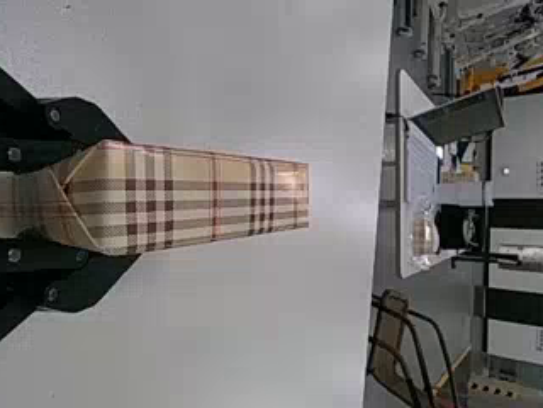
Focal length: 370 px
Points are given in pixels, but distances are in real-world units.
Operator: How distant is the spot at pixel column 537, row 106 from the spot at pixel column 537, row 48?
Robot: ~310.0 centimetres.
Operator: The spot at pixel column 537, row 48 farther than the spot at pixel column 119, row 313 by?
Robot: ~380.7 centimetres.
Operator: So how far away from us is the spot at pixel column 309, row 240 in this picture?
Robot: ~38.6 centimetres.
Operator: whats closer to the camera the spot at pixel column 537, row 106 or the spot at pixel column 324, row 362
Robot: The spot at pixel column 324, row 362.
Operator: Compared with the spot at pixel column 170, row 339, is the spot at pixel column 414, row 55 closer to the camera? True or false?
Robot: False.
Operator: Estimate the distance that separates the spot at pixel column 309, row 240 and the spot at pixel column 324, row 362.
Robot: ~14.7 centimetres.
